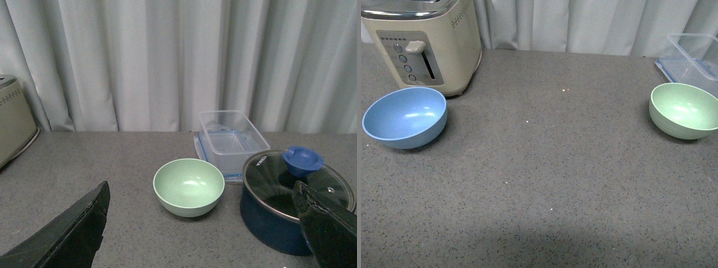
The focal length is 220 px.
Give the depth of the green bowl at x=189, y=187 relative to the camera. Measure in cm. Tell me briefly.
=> 47.2 cm or so.
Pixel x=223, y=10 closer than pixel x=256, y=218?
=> No
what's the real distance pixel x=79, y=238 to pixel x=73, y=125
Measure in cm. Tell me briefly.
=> Best guess: 69.5 cm.
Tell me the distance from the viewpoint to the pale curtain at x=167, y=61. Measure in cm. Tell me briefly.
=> Approximately 59.1 cm.
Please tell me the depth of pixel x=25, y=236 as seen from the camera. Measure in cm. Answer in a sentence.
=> I'd say 38.8 cm.
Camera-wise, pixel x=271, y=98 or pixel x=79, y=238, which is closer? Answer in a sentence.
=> Pixel x=79, y=238 is in front.
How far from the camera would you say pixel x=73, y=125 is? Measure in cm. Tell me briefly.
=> Maybe 69.9 cm.
